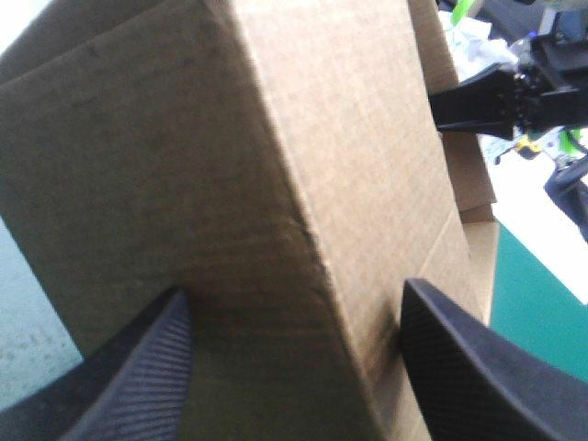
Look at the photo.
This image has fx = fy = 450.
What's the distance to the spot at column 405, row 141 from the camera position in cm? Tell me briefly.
Close to 16.9cm.

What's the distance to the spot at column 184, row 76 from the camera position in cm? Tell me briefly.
Close to 9.1cm.

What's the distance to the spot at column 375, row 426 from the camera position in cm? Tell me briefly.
Close to 10.7cm.

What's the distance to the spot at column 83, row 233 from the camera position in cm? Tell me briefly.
Close to 12.8cm.

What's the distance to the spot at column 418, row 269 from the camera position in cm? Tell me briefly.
Close to 15.5cm.

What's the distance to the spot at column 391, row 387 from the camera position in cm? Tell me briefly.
Close to 11.6cm.

